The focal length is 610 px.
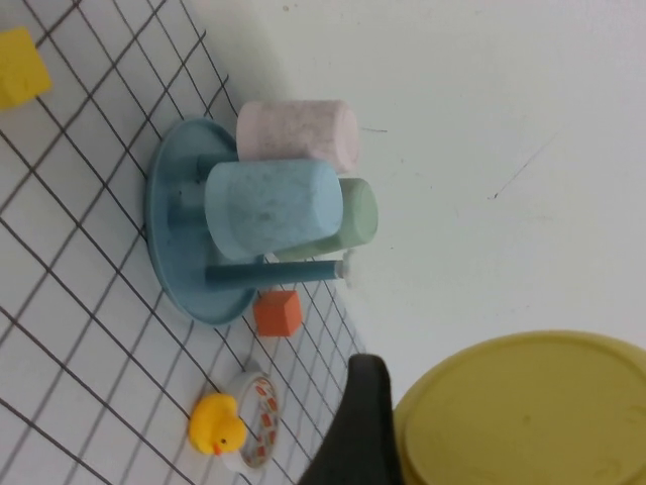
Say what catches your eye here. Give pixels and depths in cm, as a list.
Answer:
- stand [177,216]: 47.1 cm

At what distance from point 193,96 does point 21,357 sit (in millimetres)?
276

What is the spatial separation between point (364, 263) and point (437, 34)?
0.297 m

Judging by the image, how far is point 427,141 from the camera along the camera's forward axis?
0.626 metres

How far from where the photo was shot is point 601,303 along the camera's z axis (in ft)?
2.358

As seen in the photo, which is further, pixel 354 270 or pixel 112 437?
pixel 354 270

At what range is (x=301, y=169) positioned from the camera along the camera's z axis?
41.4 centimetres

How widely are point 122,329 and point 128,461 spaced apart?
8.6cm

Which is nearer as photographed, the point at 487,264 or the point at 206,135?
the point at 206,135

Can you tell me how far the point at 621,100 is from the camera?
21.98 inches

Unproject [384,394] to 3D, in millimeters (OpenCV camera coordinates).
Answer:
(9, 23, 98)

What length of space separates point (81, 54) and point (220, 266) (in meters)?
0.189

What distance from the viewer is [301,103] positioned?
476 millimetres

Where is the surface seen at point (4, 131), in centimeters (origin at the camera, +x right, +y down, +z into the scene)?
(-18.0, -6.5, 34.6)

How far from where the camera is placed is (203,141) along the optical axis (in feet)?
1.729

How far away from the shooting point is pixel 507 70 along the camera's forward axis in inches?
22.06

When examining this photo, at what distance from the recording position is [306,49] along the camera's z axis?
586 mm

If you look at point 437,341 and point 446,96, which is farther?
point 437,341
